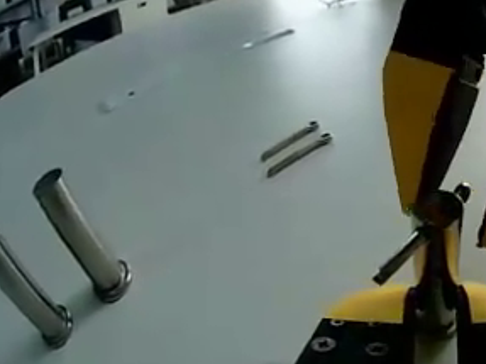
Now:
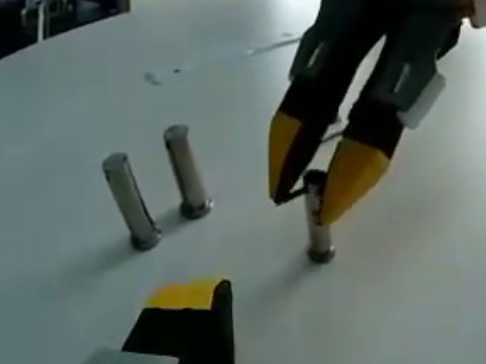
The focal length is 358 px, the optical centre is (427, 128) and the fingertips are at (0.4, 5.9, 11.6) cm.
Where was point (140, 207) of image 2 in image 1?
[32, 292]
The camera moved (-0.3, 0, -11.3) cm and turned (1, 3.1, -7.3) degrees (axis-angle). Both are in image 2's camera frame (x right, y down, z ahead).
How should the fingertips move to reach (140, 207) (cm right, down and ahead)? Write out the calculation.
In image 1: (32, 292)
Lens distortion: too large to triangulate
Estimated depth ≈ 16.7 cm
Right of the camera ≈ -18.1 cm
Down from the camera ≈ 5.0 cm
From the fingertips = (right, down, depth) − fingertips = (-18.1, 5.0, 16.7) − (0.4, 5.9, 11.6) = (-18.5, -0.9, 5.1) cm
Between the fingers? no
